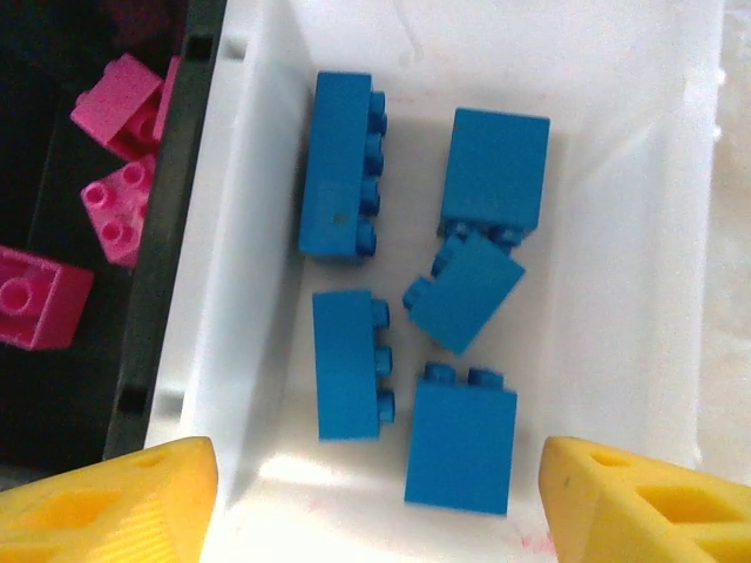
[request] If the screen darkens row by row starting at the bottom, which of the blue lego seen at column 345, row 155 or the pink brick seen at column 42, row 292 goes dark first?
[reply] the pink brick
[request] If the blue lego seen at column 345, row 155 had been mistakenly moved to exactly where the pink brick seen at column 42, row 292 is, which way would it need to go back in the image, left or right?
[reply] right
[request] From the camera's view, does putting your hand on the left side of the blue lego seen at column 345, row 155 and pushing move the blue lego seen at column 345, row 155 toward the pink brick seen at column 42, row 292?
[reply] no
